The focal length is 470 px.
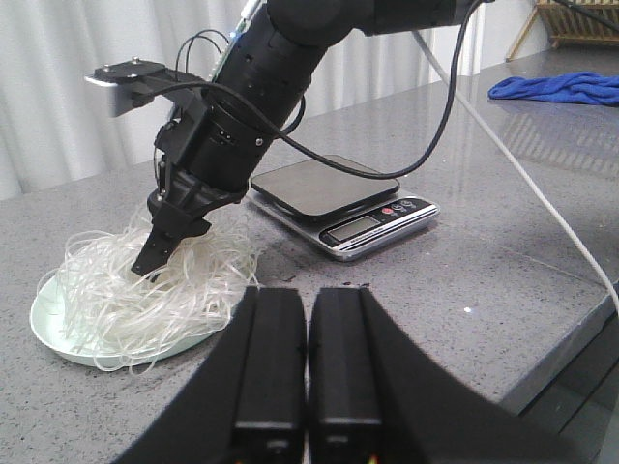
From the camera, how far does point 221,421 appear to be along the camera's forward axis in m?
0.068

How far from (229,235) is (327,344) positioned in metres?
0.341

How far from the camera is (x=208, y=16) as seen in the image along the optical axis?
2.542ft

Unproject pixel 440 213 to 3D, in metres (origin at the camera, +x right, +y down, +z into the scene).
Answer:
(0.150, 0.003, 0.546)

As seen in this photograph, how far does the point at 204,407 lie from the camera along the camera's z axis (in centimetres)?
7.1

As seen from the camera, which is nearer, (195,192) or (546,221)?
(195,192)

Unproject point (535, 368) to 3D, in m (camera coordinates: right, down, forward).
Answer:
(0.157, 0.111, 0.334)

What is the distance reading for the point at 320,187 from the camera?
0.546 m

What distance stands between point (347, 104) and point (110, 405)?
0.817 metres

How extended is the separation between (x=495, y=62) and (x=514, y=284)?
1.033 meters

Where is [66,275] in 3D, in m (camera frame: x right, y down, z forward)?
(-0.208, 0.055, 0.408)

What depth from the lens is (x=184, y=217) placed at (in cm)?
34.2

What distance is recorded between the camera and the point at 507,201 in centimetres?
56.2

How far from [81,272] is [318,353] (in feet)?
1.163

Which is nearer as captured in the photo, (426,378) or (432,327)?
(426,378)

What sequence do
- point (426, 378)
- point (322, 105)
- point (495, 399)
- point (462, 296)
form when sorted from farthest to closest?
1. point (322, 105)
2. point (462, 296)
3. point (495, 399)
4. point (426, 378)

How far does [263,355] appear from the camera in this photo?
87 millimetres

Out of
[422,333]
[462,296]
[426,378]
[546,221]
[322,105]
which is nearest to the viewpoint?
[426,378]

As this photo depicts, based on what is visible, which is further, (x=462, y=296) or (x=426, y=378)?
(x=462, y=296)

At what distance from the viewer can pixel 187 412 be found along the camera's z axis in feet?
0.229

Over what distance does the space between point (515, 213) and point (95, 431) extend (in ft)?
1.487

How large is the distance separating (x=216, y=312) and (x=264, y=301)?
26.6cm

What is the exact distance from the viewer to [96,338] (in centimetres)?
35.1
